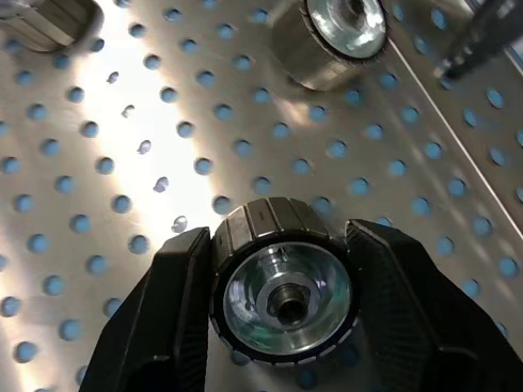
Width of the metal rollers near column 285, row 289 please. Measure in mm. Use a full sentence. The metal rollers near column 285, row 289 has a width of 33 millimeters.
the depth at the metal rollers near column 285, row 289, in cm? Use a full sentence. In camera coordinates, the metal rollers near column 285, row 289 has a depth of 9.7 centimeters.
